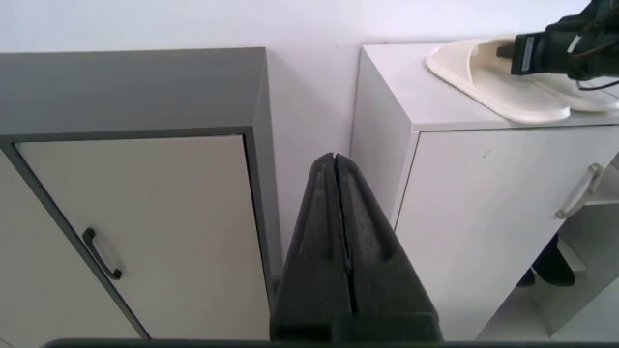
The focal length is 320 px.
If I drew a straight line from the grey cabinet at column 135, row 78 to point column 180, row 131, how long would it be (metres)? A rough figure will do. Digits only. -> 0.17
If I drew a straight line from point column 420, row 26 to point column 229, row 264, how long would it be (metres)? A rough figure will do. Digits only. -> 0.49
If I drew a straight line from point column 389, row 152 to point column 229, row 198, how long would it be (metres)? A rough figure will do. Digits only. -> 0.21
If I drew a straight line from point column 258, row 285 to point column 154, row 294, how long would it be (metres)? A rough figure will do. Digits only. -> 0.17
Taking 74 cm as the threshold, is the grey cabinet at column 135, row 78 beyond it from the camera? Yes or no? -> no
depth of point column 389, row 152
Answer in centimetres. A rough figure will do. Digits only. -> 42
